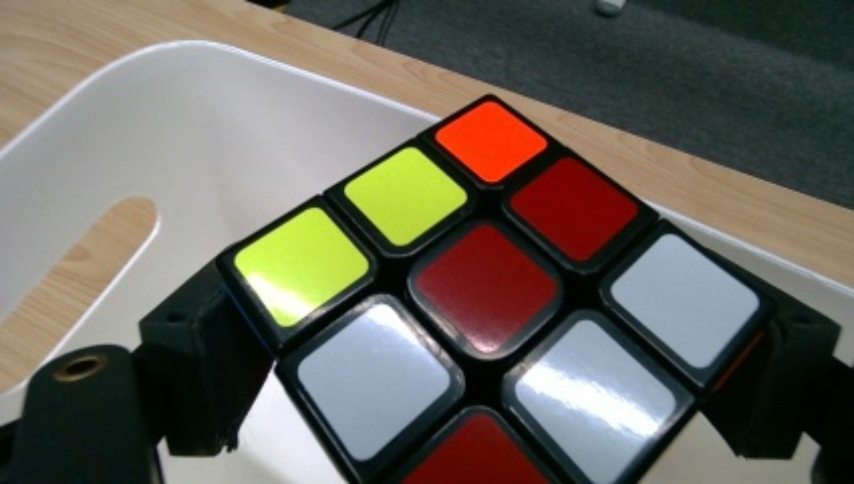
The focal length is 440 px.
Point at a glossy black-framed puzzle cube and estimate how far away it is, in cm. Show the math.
Position in the image: (494, 291)
Endpoints: (444, 243), (531, 336)
Size in the image = sqrt((531 - 444)^2 + (336 - 243)^2) = 127 px
Real size: about 2.0 cm
Depth = focal length * real size / size in the image = 440 * 2.0 / 127 = 6.9 cm
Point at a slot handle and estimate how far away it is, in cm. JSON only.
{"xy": [75, 263], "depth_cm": 27.6}
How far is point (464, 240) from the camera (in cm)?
7.4
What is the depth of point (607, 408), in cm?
6.1
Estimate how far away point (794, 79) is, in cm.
116.6
